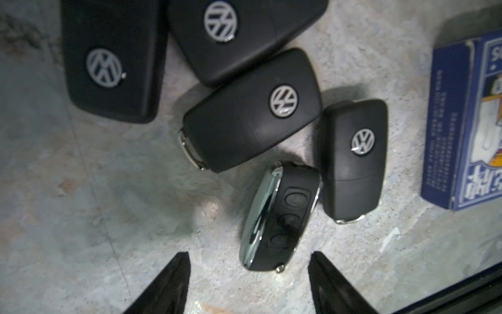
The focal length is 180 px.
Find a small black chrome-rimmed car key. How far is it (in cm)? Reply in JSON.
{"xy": [290, 188], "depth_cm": 9.0}
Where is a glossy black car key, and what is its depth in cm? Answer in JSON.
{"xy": [353, 127], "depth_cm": 8.7}
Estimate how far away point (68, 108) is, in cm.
8.4
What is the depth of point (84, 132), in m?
0.09
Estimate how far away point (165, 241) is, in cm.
11.2
